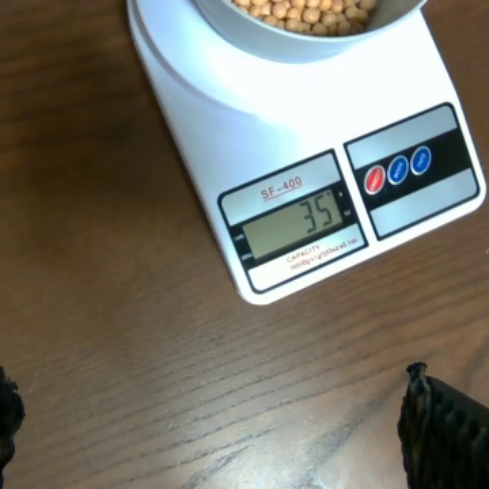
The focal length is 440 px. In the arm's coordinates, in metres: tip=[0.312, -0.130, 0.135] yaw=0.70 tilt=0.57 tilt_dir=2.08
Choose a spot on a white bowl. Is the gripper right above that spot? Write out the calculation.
White bowl: pixel (266, 41)
Where the gripper would land: (180, 334)
Error right in the image ~ 0.029 m
Error up in the image ~ 0.122 m
Image right, in the arm's axes = (cos(yaw), sin(yaw)) = (cos(0.70), sin(0.70)) = (0.765, 0.644)
Image up, in the arm's axes = (-sin(yaw), cos(yaw)) = (-0.644, 0.765)
Move = error right * image right + error up * image up = 0.029 * (0.765, 0.644) + 0.122 * (-0.644, 0.765) = (-0.056, 0.112) m
New position = tip + move = (0.312, -0.130) + (-0.056, 0.112) = (0.256, -0.018) m
Length of the move = sqrt((-0.056)**2 + 0.112**2) = 0.125 m
Lined up (within 0.02 m)? 0.125 >= 0.02, so no
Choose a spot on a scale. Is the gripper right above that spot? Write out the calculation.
Scale: pixel (326, 148)
Where the gripper would land: (180, 334)
Error right in the image ~ 0.074 m
Error up in the image ~ 0.097 m
Image right, in the arm's axes = (cos(yaw), sin(yaw)) = (cos(0.70), sin(0.70)) = (0.765, 0.644)
Image up, in the arm's axes = (-sin(yaw), cos(yaw)) = (-0.644, 0.765)
Move = error right * image right + error up * image up = 0.074 * (0.765, 0.644) + 0.097 * (-0.644, 0.765) = (-0.006, 0.122) m
New position = tip + move = (0.312, -0.130) + (-0.006, 0.122) = (0.306, -0.008) m
Length of the move = sqrt((-0.006)**2 + 0.122**2) = 0.122 m
Lined up (within 0.02 m)? 0.122 >= 0.02, so no
